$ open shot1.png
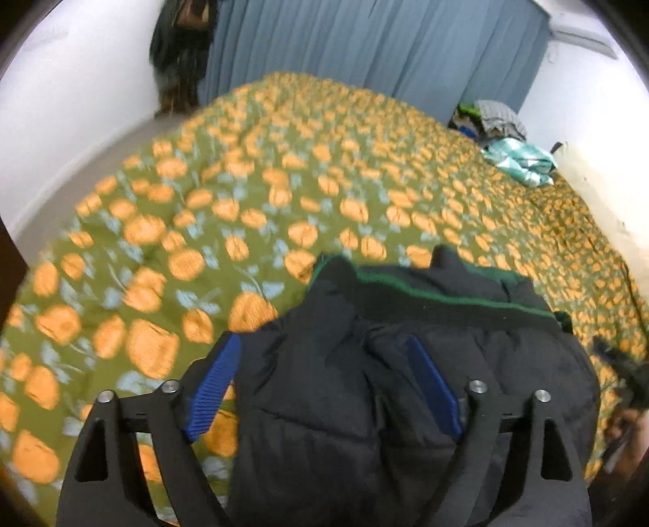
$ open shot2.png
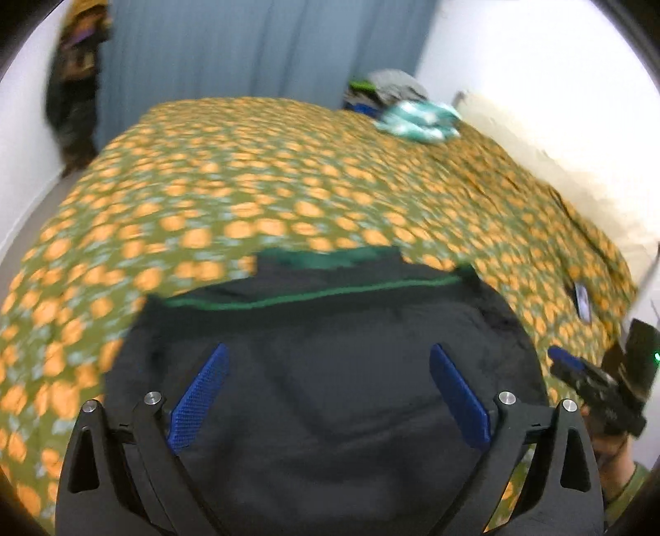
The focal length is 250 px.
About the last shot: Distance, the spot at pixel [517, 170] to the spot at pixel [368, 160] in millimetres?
858 mm
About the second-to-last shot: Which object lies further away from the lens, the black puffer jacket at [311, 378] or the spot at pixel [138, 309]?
the spot at pixel [138, 309]
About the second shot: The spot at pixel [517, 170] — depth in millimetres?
955 mm
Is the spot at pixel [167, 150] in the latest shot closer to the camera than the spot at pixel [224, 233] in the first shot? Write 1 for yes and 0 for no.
0
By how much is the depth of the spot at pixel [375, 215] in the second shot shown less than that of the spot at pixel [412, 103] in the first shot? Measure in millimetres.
1296 mm
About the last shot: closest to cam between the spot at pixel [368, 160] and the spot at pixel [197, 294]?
the spot at pixel [197, 294]
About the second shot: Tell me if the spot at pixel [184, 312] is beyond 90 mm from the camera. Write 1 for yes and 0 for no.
1
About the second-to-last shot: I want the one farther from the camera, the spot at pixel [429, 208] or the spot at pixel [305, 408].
the spot at pixel [429, 208]
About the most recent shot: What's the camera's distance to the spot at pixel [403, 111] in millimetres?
1363 mm
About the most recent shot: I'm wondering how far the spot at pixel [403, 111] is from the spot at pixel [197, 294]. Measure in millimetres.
1682 mm
